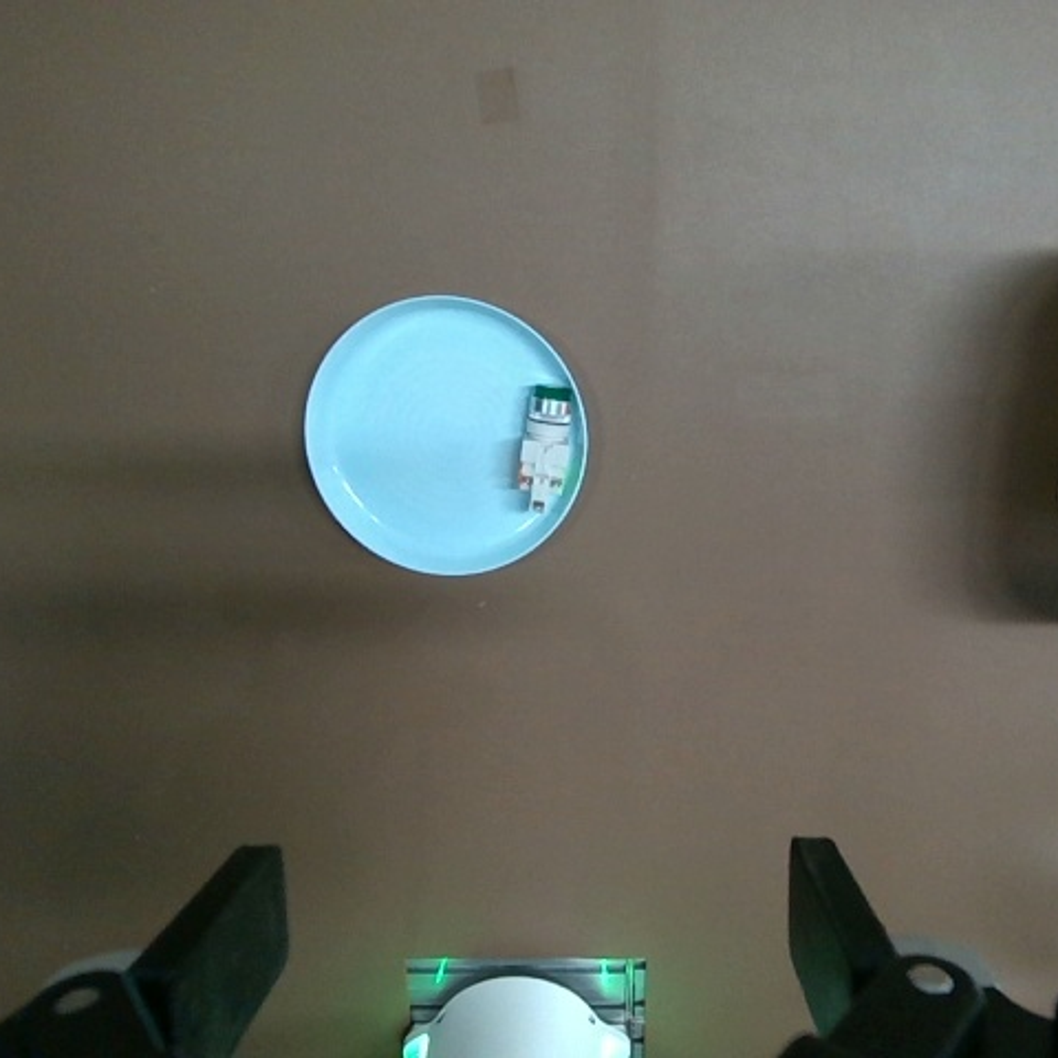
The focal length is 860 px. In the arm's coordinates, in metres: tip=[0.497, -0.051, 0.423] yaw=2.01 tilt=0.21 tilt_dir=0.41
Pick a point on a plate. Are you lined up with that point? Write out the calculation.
Plate: at (404, 455)
Going straight down, the gripper lands at: (581, 449)
Gap right in the picture ≈ -0.120 m
Gap up in the picture ≈ -0.003 m
Picture right, in the arm's axes = (cos(yaw), sin(yaw)) = (cos(2.01), sin(2.01)) = (-0.425, 0.905)
Picture up, in the arm's axes = (-sin(yaw), cos(yaw)) = (-0.905, -0.425)
Move = gap right * picture right + gap up * picture up = -0.120 * (-0.425, 0.905) + (-0.003) * (-0.905, -0.425) = (0.054, -0.107) m
Goal = tip + move = (0.497, -0.051) + (0.054, -0.107) = (0.551, -0.158) m
Distance to move = sqrt(0.054^2 + (-0.107)^2) = 0.120 m
Lined up (within 0.02 m)? 0.120 >= 0.02, so no
